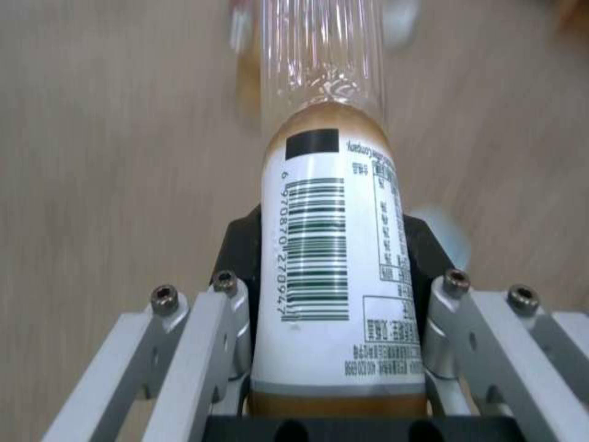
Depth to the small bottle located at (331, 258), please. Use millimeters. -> ~86 mm.
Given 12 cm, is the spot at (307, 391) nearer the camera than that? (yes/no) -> Yes.
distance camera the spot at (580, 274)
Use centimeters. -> ~39.5 cm.
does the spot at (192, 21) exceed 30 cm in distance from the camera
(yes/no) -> Yes.
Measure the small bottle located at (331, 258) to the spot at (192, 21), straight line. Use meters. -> ~0.638 m.
